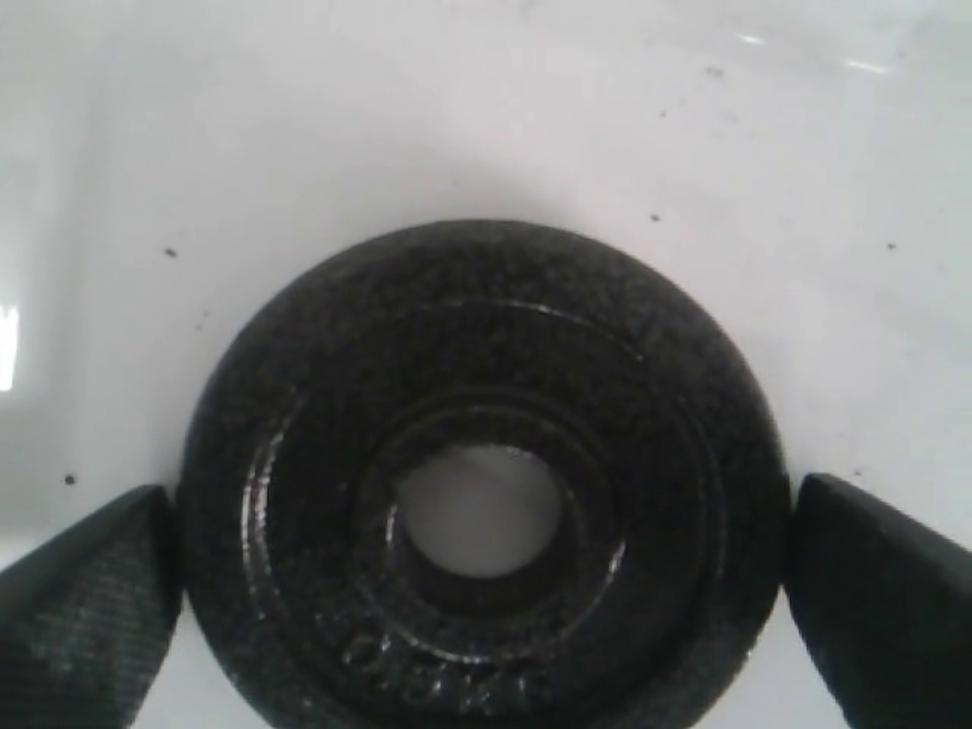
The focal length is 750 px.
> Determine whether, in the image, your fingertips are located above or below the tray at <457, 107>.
Below.
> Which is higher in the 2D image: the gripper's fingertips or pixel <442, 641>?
The gripper's fingertips.
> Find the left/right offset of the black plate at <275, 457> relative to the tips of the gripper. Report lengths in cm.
Left 2.9 cm.
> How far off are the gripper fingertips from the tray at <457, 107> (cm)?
6.7 cm.
